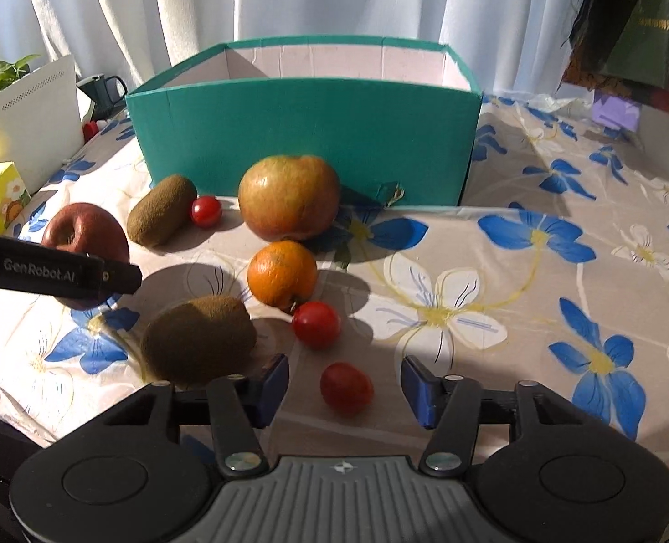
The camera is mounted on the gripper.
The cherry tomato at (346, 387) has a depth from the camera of 15.5 cm.
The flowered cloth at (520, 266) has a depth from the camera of 22.8 cm.
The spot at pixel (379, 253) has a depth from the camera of 24.1 cm.
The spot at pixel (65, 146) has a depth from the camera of 39.7 cm.
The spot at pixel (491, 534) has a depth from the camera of 3.5 cm.
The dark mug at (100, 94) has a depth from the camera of 48.7 cm.
